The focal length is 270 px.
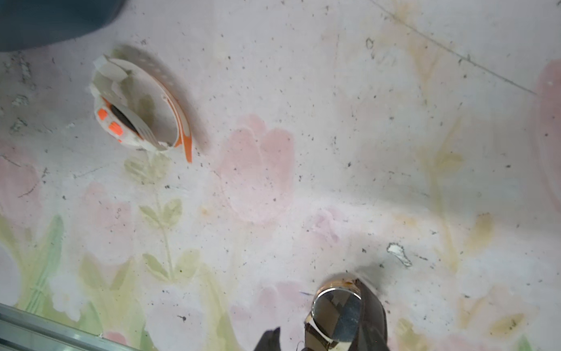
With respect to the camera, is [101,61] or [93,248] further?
[93,248]

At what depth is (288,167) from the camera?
0.173 m

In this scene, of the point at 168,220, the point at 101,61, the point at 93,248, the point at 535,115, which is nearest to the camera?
the point at 535,115

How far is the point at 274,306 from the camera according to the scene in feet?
0.644

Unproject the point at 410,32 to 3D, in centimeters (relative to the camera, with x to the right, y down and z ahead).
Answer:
(6.8, -6.8, 13.6)

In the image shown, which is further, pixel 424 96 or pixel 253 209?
pixel 253 209

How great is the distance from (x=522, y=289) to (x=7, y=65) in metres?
0.378

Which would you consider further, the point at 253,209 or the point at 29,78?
the point at 29,78

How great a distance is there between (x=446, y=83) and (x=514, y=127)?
41mm

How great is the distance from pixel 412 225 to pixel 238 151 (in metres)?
0.117

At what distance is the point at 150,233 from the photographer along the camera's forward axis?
22.2cm

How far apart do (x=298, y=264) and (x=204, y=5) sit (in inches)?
6.29

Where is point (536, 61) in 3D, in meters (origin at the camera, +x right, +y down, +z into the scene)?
(0.124, -0.052, 0.118)

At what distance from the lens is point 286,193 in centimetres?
17.7

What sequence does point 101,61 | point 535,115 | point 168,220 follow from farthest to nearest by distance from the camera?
point 168,220 > point 101,61 > point 535,115

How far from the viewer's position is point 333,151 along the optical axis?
16.1 cm

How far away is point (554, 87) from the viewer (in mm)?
117

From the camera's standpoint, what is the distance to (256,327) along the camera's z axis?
8.09 inches

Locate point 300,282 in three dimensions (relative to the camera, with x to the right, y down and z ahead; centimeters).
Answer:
(1.5, 6.9, 18.5)

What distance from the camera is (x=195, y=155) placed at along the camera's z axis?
19.4cm

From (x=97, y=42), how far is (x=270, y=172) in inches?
5.58

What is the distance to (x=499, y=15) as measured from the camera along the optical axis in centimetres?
12.1

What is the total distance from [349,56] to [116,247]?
22.2 centimetres
